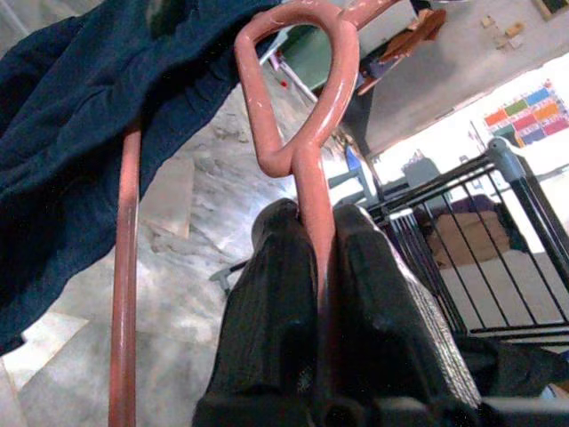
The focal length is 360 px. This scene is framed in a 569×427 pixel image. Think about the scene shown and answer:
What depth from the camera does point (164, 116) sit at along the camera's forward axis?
140 millimetres

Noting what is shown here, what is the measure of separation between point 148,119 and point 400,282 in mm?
115

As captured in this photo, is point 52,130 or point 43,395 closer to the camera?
point 52,130

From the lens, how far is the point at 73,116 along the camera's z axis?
0.480 ft

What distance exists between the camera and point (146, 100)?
135 mm

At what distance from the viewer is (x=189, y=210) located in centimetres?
118.4

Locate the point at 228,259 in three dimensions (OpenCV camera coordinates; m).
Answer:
(-0.193, 0.165, 1.233)

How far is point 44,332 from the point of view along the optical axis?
0.720m

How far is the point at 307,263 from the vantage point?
0.065 metres

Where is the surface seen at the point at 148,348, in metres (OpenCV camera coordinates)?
(-0.330, 0.331, 0.871)

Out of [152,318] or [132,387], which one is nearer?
[132,387]

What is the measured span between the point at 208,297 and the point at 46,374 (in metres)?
0.460

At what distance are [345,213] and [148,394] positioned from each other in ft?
2.999

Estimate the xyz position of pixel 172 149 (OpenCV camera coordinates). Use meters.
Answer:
(-0.045, -0.025, 0.145)

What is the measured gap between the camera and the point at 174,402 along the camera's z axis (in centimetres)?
86.9

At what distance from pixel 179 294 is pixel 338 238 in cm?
100.5

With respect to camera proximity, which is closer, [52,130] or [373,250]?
[373,250]

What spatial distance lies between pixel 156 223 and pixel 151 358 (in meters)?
0.368

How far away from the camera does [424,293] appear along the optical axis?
0.066 m

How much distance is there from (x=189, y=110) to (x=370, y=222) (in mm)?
91

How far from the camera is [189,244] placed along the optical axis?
3.679 ft

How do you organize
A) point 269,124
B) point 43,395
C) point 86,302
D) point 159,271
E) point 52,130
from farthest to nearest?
point 159,271
point 86,302
point 43,395
point 52,130
point 269,124

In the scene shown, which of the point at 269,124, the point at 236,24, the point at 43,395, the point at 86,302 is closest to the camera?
the point at 269,124
